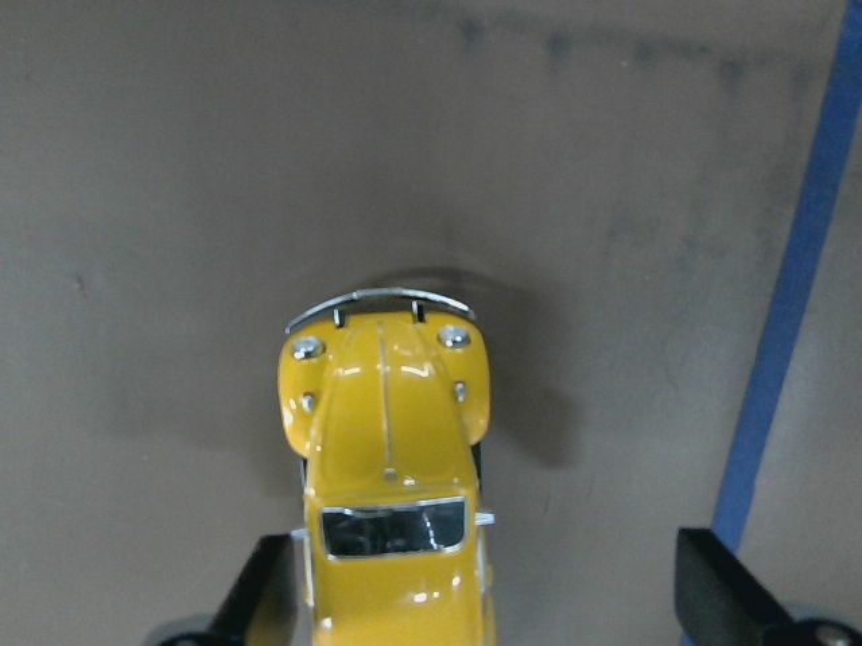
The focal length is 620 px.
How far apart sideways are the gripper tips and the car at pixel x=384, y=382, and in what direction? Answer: Best guess: 2.3 cm left.
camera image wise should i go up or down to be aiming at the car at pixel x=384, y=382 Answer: The gripper should go up.
